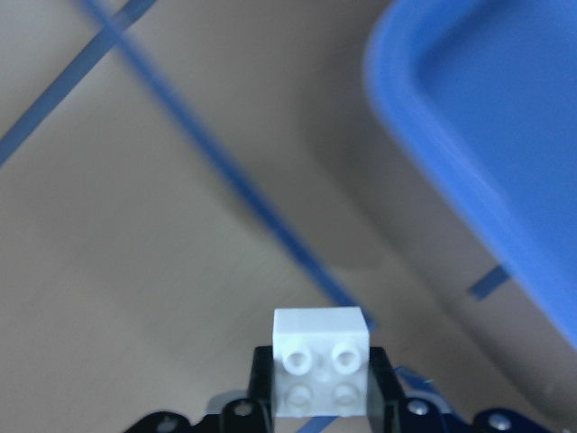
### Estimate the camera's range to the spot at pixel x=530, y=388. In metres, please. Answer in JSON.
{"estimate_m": 0.248}

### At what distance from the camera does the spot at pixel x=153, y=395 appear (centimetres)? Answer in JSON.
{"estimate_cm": 26.3}

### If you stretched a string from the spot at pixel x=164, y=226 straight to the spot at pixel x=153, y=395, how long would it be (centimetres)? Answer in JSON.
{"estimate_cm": 10.9}

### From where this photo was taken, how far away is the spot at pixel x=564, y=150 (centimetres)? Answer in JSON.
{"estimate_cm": 22.3}

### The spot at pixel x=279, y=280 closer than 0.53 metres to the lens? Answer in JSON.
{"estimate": true}

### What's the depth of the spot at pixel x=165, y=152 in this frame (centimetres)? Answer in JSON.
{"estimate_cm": 23.7}

